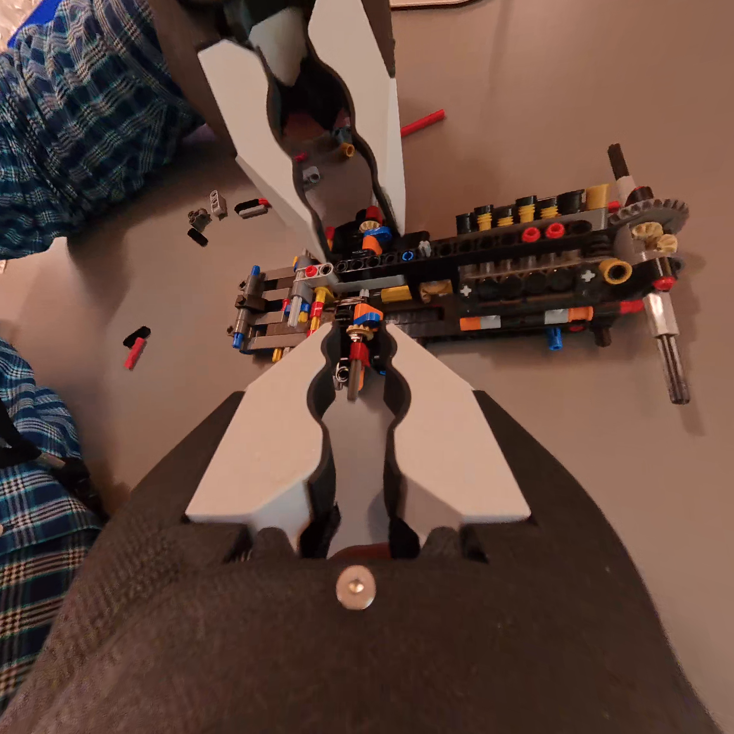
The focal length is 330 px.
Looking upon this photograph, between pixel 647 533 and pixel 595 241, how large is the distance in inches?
4.02

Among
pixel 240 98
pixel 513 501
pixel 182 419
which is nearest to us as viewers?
pixel 513 501

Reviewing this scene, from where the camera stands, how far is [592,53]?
0.184 meters

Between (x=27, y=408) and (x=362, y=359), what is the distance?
0.702 ft

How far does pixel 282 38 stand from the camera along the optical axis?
0.152 metres

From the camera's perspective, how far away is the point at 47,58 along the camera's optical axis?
0.753ft

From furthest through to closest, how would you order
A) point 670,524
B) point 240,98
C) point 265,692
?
1. point 240,98
2. point 670,524
3. point 265,692

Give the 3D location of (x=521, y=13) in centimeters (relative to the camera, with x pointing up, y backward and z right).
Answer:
(23.2, -21.3, 10.0)

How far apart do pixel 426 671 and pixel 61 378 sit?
13.71 inches

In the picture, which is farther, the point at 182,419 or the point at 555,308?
the point at 182,419

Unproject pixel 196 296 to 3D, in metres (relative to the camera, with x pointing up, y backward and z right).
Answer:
(0.053, -0.242, -0.127)

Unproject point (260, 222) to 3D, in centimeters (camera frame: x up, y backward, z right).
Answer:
(10.8, -24.3, -8.1)

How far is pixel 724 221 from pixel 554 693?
18.2cm

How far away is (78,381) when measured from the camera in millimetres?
261

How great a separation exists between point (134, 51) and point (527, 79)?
26.1 centimetres

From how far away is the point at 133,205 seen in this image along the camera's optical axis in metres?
0.320

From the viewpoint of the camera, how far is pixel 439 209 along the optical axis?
0.619 ft

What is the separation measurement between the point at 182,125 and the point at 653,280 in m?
0.350

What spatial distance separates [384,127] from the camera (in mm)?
145

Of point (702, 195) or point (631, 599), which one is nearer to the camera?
point (631, 599)

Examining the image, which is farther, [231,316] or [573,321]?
[231,316]

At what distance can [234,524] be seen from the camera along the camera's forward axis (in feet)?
0.205

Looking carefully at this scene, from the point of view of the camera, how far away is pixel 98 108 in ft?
0.798
